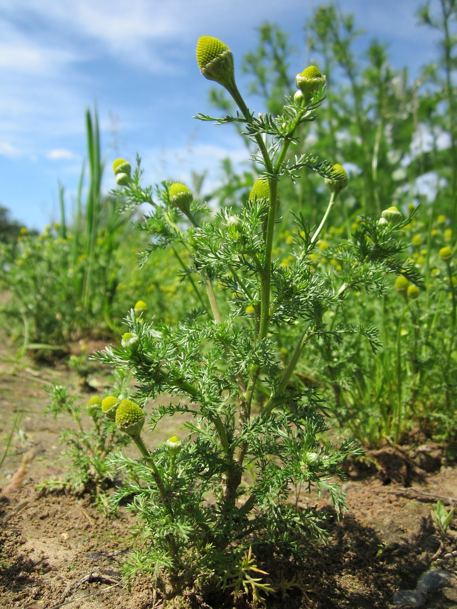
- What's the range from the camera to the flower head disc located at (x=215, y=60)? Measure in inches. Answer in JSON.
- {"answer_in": 4.6}
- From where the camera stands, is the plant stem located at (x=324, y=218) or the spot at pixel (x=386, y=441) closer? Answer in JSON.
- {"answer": "plant stem located at (x=324, y=218)"}
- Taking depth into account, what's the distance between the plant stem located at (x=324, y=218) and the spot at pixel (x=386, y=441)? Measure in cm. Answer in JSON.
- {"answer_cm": 8.8}
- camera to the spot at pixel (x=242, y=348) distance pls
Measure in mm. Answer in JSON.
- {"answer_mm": 136}
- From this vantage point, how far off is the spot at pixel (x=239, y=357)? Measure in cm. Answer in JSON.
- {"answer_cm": 13.5}
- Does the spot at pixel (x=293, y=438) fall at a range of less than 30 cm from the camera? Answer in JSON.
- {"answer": true}
